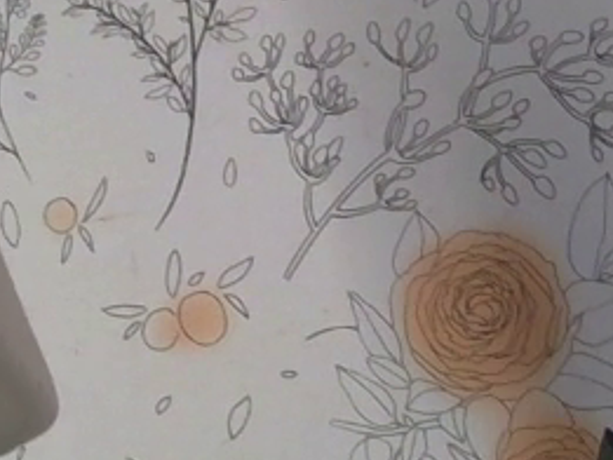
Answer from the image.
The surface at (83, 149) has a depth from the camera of 24 centimeters.
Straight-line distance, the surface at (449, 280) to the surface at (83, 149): 9 centimeters.
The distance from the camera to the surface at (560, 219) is 24 centimeters.
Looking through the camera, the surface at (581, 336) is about 24 centimeters away.
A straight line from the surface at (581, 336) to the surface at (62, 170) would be 13 centimeters long.
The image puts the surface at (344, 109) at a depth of 25 centimeters.
